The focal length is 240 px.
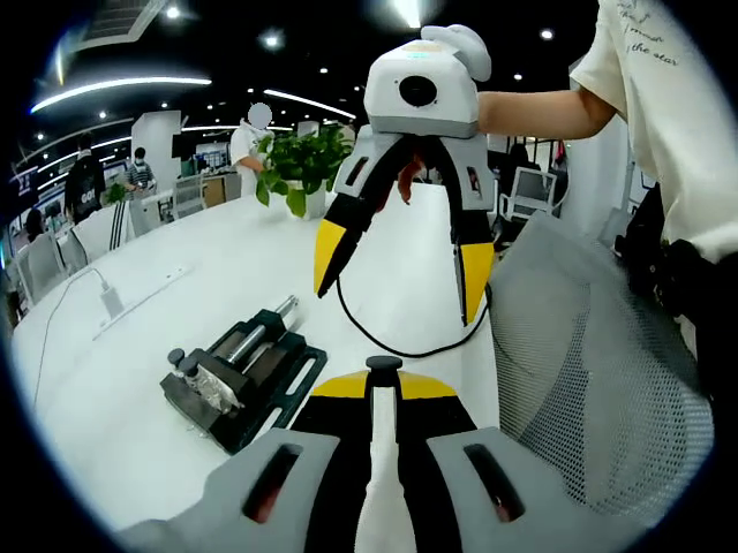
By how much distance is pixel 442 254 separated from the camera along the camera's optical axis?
21.13 inches

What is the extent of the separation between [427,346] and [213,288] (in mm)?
367

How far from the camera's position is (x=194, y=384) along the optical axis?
0.144 m

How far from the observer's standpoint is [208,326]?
27.5 centimetres

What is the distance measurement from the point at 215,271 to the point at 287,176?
0.381m

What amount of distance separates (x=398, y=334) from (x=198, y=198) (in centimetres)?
350.8

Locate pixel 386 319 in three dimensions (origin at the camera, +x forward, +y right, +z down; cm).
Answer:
(32.1, 1.3, 6.9)

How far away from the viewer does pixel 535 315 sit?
0.856ft

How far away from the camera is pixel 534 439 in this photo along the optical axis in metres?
0.149

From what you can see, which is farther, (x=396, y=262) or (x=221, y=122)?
(x=221, y=122)

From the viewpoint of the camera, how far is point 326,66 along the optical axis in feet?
11.633

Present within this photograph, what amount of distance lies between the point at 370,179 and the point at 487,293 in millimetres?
298

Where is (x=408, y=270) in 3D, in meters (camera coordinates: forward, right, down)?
(0.457, 0.059, 0.004)

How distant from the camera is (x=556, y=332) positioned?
0.218 meters

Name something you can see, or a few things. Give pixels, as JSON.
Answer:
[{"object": "grey mesh chair", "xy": [577, 369]}]

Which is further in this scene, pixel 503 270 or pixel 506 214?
pixel 506 214

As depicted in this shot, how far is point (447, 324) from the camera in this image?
313 mm

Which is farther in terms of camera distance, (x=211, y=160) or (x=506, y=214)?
(x=211, y=160)
